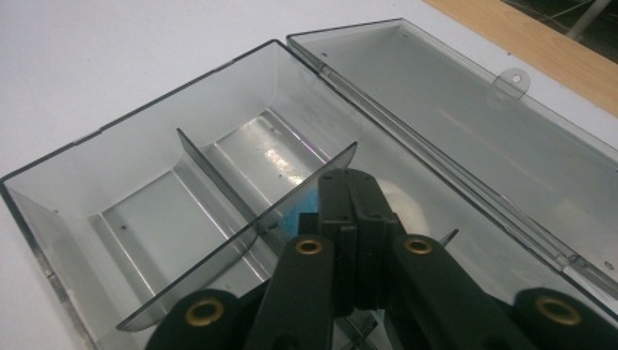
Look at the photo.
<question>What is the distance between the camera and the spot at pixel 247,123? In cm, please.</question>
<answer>18.2</answer>
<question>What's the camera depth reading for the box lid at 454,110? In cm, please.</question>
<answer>20.2</answer>
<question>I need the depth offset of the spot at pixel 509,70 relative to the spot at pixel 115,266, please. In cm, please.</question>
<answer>7.1</answer>
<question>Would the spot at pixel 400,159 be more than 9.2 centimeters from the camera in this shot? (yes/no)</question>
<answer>Yes.</answer>
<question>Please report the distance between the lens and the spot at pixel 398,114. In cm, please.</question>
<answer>19.7</answer>
